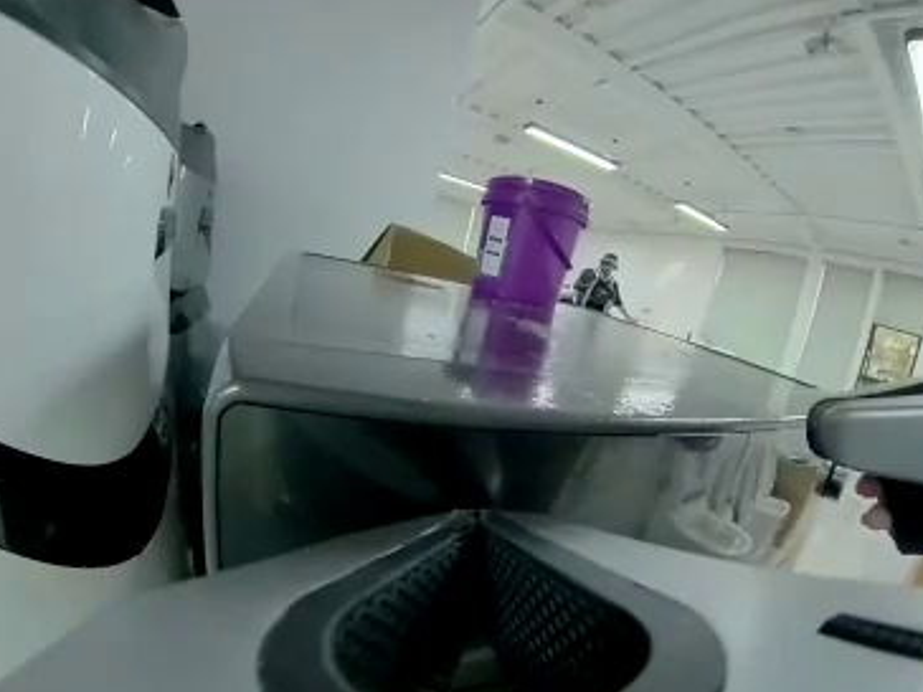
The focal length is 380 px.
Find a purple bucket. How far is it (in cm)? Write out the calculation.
Position in the image: (531, 244)
Edge pixels: (480, 237), (572, 255)
Span in pixels = sqrt((572 - 480)^2 + (255 - 237)^2) = 94 px
Real span: about 13.8 cm
Depth = focal length * real span / span in pixels = 380 * 13.8 / 94 = 55.8 cm
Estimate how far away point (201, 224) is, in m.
0.90
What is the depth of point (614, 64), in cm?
248.7
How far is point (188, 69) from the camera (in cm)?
101.5
